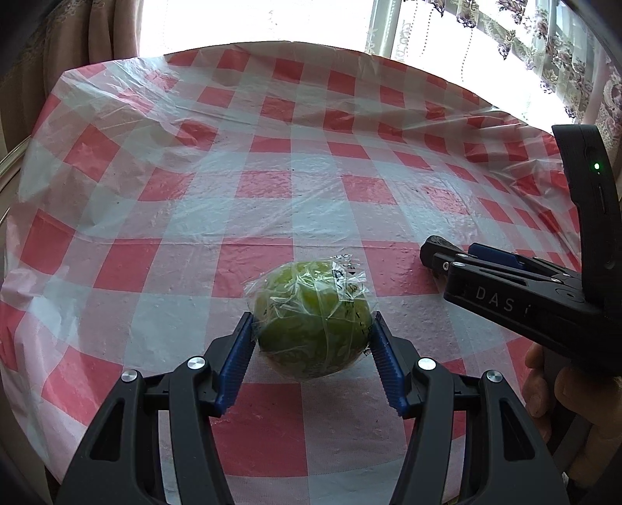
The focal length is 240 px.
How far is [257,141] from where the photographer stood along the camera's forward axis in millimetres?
316

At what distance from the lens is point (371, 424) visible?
0.106m

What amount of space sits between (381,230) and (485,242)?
140 millimetres

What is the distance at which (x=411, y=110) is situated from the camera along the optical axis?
1.354 feet

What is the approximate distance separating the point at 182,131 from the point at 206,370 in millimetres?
325

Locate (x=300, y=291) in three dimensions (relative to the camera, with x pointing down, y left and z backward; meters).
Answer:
(0.014, 0.005, -0.097)

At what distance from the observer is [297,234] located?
0.195 m

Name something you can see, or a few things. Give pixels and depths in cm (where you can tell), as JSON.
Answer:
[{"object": "bright window", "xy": [252, 23]}, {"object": "green fruit", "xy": [312, 323], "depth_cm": 9.1}]

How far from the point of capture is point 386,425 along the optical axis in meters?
0.106

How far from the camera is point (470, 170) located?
383 mm

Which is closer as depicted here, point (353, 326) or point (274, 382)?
point (353, 326)

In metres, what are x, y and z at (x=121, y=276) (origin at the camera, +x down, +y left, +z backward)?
(0.014, 0.151, -0.145)

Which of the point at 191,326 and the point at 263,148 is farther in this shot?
the point at 263,148

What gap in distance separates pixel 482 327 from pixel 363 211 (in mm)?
154

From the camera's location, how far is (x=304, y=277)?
103 millimetres

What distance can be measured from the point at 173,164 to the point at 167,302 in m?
0.193

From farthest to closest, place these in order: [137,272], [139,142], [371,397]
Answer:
1. [139,142]
2. [137,272]
3. [371,397]

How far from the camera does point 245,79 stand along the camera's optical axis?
0.345 meters
